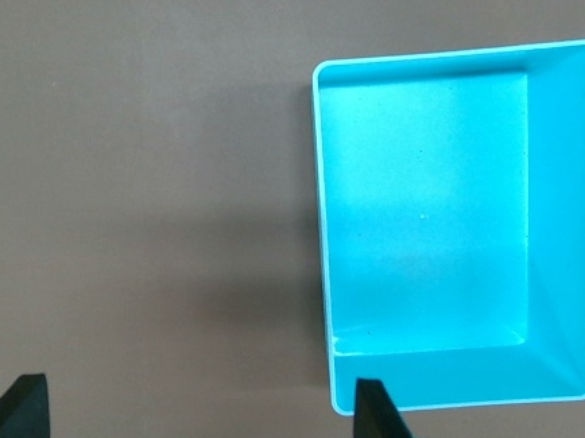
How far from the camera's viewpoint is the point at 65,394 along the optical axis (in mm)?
572

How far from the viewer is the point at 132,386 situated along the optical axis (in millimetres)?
576

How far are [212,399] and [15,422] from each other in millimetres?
486

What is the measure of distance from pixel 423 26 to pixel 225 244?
30.1 centimetres

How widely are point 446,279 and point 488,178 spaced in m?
0.115

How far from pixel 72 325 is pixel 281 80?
349 mm

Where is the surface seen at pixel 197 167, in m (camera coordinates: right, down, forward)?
(-0.100, -0.054, 0.539)

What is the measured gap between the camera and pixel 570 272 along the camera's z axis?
20.44 inches

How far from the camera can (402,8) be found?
527 mm

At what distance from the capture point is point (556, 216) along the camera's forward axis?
53.0 cm

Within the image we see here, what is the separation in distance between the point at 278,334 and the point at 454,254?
0.208m

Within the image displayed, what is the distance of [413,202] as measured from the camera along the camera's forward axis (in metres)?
0.563

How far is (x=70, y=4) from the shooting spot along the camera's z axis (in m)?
0.500

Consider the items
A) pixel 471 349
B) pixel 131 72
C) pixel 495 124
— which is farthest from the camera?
pixel 471 349

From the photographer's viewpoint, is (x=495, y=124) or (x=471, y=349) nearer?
(x=495, y=124)

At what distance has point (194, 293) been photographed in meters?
0.562

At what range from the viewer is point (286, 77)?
530 millimetres

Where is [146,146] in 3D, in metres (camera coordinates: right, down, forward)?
(-0.153, -0.076, 0.531)

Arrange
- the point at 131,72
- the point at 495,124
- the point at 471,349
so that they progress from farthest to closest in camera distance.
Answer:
the point at 471,349 > the point at 495,124 > the point at 131,72

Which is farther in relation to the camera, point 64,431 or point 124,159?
point 64,431

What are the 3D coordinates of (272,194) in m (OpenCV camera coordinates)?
(-0.021, -0.026, 0.550)

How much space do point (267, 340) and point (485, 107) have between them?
336mm

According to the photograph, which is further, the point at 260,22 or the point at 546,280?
the point at 546,280
